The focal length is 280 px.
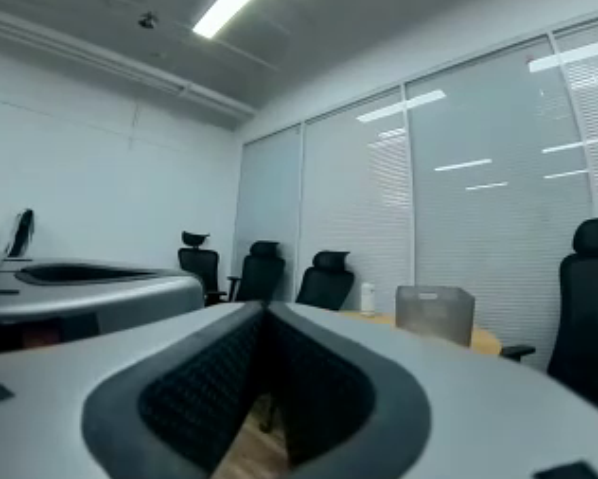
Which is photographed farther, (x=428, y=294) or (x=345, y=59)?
(x=345, y=59)

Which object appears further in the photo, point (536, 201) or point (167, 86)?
point (167, 86)

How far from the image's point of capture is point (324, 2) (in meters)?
2.332

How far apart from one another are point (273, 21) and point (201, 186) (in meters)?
2.036

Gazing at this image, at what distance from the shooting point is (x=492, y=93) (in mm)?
1458

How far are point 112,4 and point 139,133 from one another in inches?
61.43

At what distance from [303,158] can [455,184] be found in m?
1.422

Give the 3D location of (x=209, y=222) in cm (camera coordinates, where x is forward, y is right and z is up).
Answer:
(334.1, -107.3, 18.0)

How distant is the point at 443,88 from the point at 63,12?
159.61 inches

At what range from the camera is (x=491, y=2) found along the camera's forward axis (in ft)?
4.417

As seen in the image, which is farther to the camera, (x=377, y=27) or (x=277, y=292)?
(x=277, y=292)

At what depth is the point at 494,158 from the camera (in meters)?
1.489

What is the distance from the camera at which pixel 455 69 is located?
1612mm

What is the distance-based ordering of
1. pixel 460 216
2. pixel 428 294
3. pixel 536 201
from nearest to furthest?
pixel 428 294 → pixel 536 201 → pixel 460 216

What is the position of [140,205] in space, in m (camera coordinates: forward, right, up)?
(2.802, -1.694, 0.308)

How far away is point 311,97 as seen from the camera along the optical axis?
8.546 ft

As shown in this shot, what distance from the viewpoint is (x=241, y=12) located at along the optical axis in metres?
2.467

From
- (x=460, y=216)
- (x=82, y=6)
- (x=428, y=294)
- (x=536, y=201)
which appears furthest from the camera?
(x=82, y=6)

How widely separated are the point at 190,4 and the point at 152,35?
0.612 metres

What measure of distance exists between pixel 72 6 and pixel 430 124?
3961 mm

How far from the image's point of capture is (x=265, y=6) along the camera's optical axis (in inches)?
93.13

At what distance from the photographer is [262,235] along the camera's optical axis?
3.003 metres

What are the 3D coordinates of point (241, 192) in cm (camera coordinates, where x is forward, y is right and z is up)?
(336.6, -69.5, 55.7)
